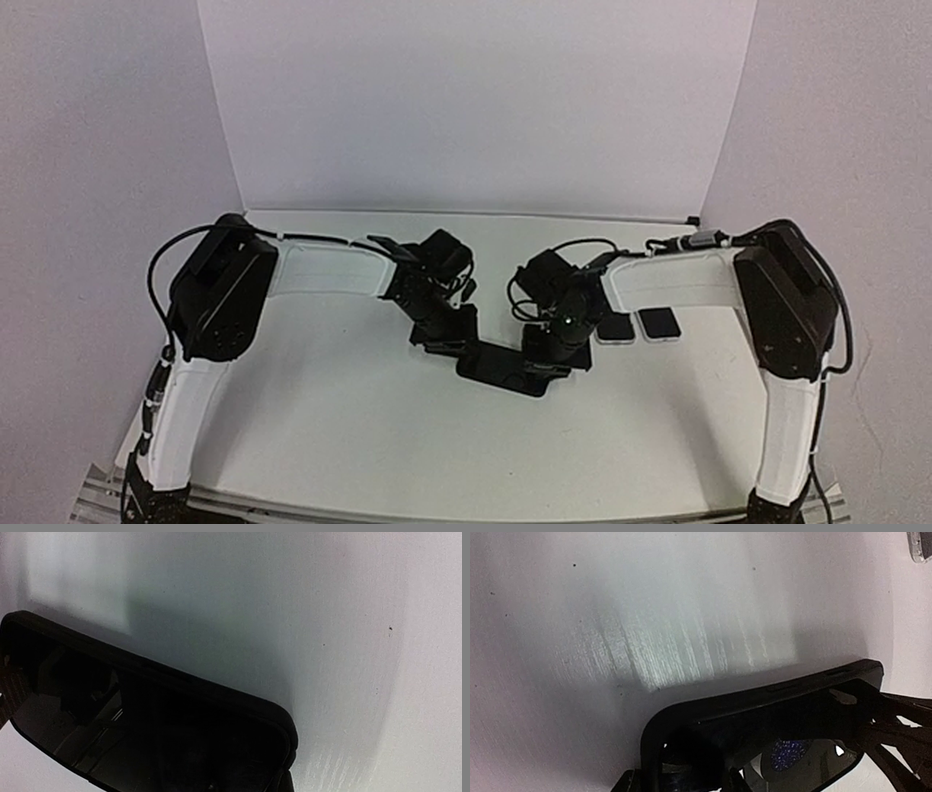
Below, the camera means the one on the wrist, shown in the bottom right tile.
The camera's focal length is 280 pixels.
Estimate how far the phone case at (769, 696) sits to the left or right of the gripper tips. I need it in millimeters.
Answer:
right by 35
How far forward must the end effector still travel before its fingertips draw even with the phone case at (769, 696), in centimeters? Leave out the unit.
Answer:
2.4
